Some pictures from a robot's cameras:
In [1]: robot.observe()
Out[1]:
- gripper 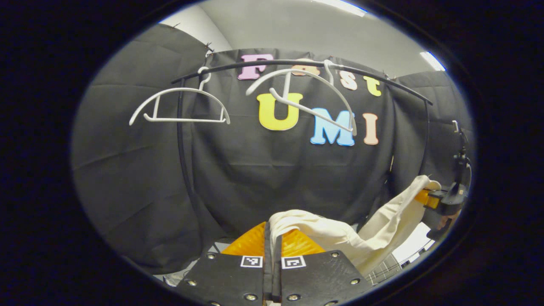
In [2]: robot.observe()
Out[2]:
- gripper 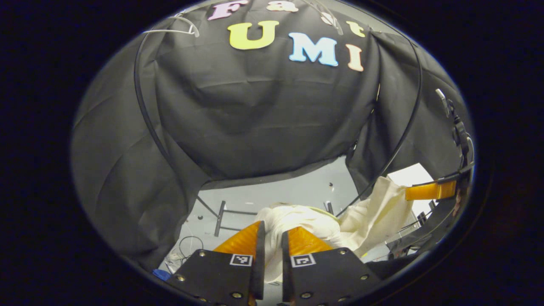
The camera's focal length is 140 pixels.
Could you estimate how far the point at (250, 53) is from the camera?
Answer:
about 55.6 cm
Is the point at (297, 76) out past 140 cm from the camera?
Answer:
no
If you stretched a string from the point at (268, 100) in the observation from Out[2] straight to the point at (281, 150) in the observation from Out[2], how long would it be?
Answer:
about 50.7 cm
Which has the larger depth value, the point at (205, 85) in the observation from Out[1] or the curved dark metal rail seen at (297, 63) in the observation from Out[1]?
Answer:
the point at (205, 85) in the observation from Out[1]
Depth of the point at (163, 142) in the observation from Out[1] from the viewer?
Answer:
about 64.2 cm
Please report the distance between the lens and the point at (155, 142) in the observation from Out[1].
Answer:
about 57.7 cm
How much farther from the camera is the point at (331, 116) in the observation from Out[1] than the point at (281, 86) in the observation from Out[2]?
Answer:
13.4 cm
